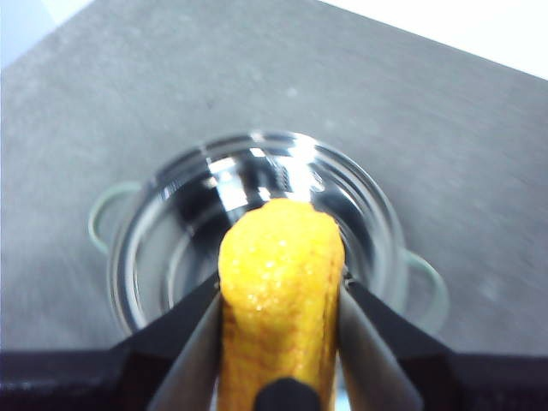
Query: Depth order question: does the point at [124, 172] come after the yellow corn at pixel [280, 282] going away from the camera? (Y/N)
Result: Y
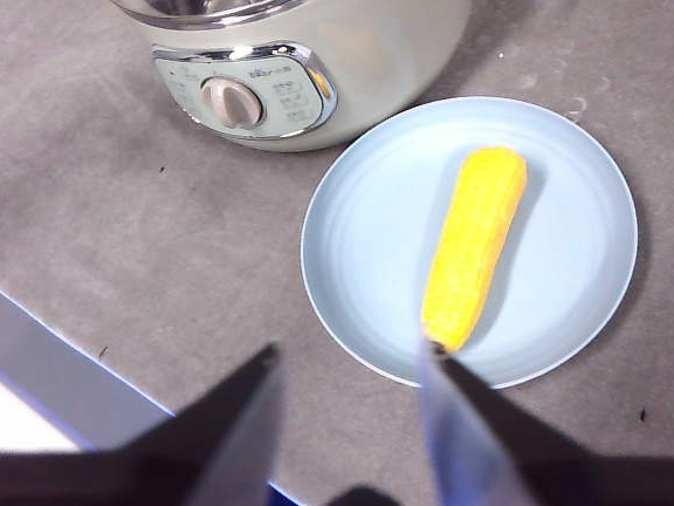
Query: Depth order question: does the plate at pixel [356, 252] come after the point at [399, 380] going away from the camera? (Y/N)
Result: Y
